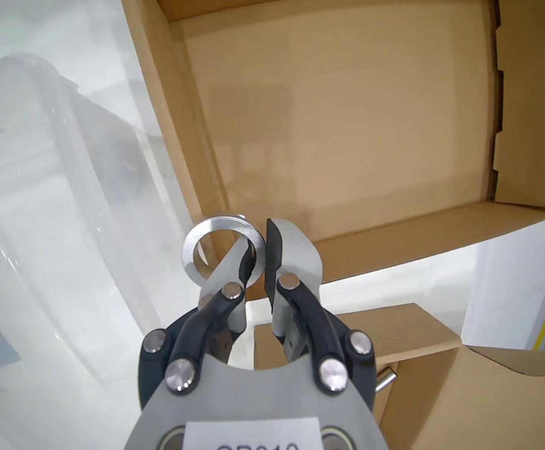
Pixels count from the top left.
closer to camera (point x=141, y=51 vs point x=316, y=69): point x=141, y=51
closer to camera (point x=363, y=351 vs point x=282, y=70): point x=363, y=351
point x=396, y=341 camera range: 196 mm
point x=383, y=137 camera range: 189 mm
